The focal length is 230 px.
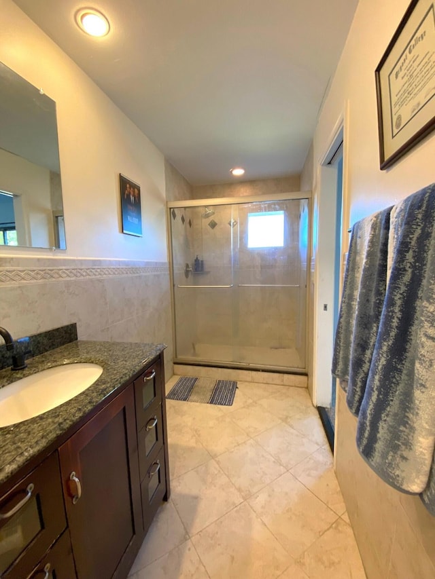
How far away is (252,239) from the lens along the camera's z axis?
2977 millimetres

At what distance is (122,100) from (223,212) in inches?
57.3

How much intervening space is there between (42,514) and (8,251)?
98cm

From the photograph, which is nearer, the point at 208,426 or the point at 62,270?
the point at 62,270

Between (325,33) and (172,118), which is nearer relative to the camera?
(325,33)

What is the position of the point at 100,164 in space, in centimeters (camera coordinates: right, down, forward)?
(-79, -85, 158)

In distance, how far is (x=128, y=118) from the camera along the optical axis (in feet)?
6.10

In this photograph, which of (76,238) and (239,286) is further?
(239,286)

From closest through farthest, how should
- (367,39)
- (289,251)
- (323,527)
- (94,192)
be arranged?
1. (367,39)
2. (323,527)
3. (94,192)
4. (289,251)

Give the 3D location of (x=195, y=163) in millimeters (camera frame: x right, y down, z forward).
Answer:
(-255, -1458, 2689)

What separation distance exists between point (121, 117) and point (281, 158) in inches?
65.7

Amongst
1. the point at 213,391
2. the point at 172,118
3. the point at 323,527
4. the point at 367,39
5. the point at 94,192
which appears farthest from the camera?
the point at 213,391

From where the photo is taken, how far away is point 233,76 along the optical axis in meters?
1.46

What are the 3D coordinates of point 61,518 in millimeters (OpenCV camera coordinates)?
(-413, 608, 618)

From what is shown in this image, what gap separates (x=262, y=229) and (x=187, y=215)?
0.95 m

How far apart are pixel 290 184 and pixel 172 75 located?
2.15 m

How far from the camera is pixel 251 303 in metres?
3.16

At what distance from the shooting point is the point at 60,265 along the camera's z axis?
1261mm

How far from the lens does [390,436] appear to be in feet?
1.82

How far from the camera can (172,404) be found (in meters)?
2.19

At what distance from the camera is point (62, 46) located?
1252 mm

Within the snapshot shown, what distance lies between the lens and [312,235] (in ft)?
7.73

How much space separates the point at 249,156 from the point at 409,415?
2656 millimetres
